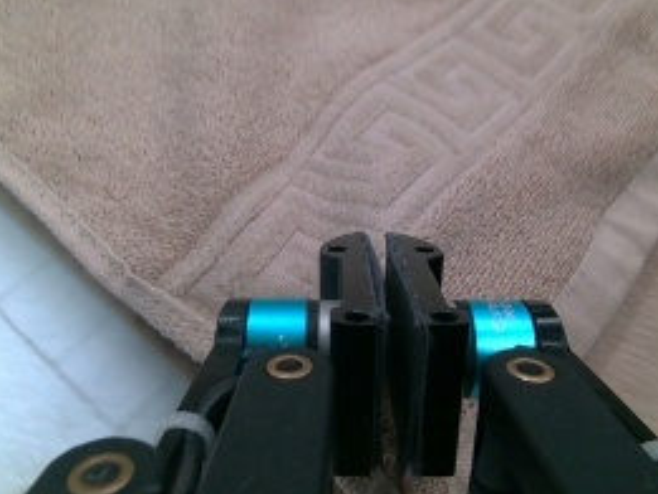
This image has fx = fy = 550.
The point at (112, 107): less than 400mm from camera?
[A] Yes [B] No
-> [A] Yes
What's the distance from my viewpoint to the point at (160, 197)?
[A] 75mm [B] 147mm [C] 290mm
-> [B] 147mm
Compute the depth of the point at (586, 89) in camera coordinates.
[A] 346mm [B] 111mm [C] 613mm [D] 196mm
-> [D] 196mm
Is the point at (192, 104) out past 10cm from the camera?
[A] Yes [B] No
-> [A] Yes
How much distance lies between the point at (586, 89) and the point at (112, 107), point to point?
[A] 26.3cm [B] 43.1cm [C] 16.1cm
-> [C] 16.1cm
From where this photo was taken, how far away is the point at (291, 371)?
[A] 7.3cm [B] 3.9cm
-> [A] 7.3cm
